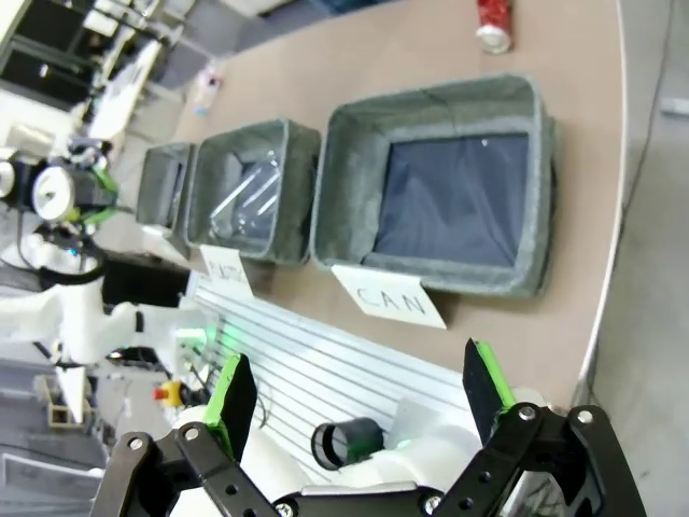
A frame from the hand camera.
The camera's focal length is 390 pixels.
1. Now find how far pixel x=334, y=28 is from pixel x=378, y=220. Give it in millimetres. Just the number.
463
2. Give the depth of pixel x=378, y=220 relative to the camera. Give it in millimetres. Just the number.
543
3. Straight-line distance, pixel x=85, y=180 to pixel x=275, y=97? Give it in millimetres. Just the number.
518
